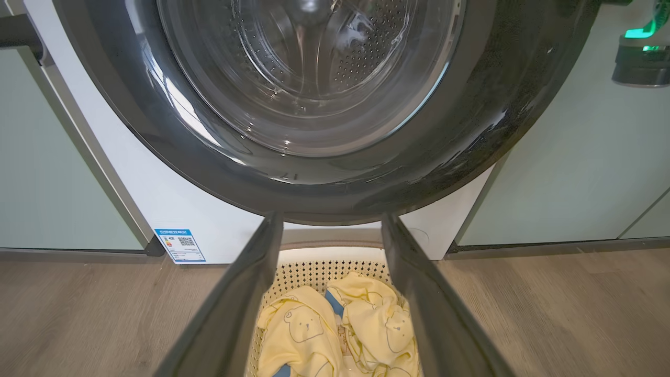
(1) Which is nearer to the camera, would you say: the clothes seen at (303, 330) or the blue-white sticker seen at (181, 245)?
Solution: the clothes
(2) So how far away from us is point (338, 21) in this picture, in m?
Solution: 0.295 meters
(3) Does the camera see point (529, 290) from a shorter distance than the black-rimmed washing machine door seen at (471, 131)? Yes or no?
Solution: no
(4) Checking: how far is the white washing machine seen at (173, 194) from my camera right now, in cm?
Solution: 41.8 centimeters
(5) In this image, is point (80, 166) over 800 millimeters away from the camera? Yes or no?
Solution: no
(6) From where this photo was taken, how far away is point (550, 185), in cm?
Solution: 44.4 centimeters
